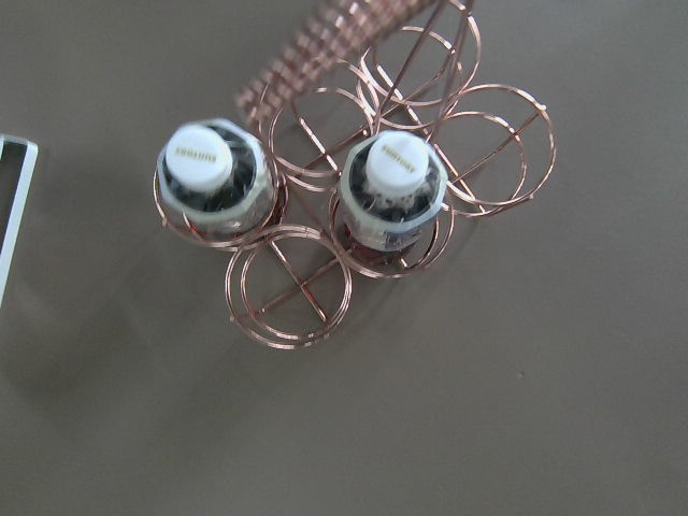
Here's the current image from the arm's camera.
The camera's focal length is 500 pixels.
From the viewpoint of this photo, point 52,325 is 0.459 metres away.
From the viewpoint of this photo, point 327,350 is 0.458 metres away.
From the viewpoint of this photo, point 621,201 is 0.465 metres away.
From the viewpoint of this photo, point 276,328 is 0.460 metres away.
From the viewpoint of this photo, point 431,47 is 0.472 metres away.
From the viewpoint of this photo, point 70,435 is 0.454 metres away.
